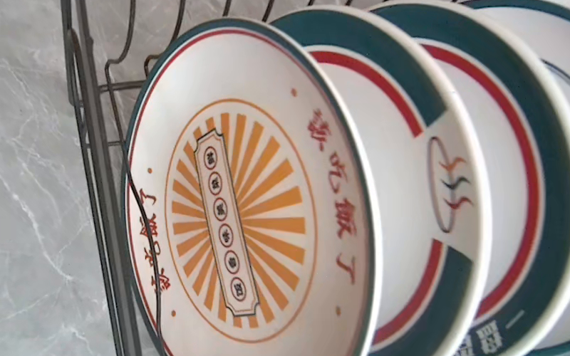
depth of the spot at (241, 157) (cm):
22
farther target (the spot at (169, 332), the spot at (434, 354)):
spot at (169, 332)
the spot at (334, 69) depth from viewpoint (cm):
22
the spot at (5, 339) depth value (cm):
25
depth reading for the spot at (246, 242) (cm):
22
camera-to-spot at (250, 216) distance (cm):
22
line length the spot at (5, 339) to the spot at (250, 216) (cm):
16
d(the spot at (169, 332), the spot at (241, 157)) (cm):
9
